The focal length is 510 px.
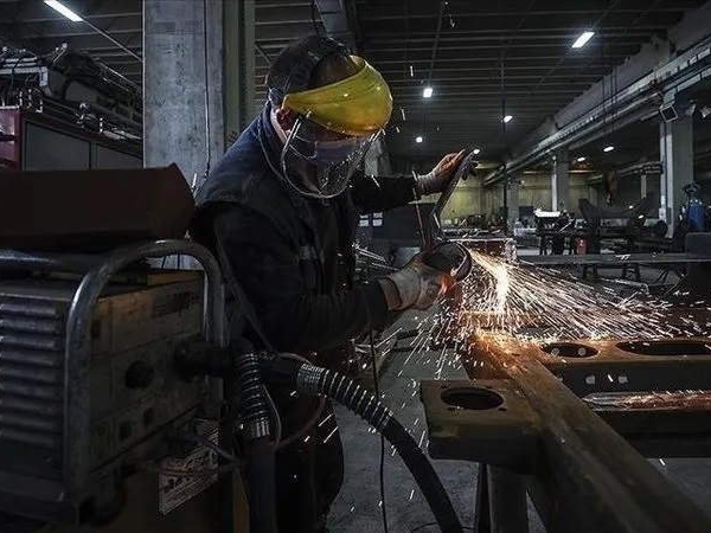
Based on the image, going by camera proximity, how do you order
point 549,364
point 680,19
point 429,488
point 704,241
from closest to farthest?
point 429,488 → point 549,364 → point 704,241 → point 680,19

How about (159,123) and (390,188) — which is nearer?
(390,188)

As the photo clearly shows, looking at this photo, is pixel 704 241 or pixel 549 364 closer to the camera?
pixel 549 364

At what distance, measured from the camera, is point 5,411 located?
2.94ft

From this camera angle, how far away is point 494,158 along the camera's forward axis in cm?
2271

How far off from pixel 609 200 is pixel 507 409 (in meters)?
15.7

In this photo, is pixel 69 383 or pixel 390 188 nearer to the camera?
pixel 69 383

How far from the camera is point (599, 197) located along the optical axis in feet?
91.0

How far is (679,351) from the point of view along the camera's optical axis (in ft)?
5.53

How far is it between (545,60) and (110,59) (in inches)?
306

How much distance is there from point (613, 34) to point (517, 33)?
1785 millimetres

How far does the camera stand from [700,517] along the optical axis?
62 centimetres

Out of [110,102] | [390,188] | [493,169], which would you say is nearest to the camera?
[390,188]

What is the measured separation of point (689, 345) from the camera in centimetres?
167

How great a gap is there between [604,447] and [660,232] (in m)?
9.73

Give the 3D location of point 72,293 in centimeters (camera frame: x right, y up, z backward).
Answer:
(-48, -5, -89)

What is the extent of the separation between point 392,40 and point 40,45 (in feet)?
18.4

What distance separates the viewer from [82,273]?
965mm

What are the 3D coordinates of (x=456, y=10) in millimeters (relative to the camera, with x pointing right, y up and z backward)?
(1403, 3534, -6936)

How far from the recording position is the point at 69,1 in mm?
6624

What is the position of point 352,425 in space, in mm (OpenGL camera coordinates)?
(-16, -1089, -3471)

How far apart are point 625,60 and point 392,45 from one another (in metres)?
4.86

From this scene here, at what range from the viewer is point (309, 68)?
1499mm
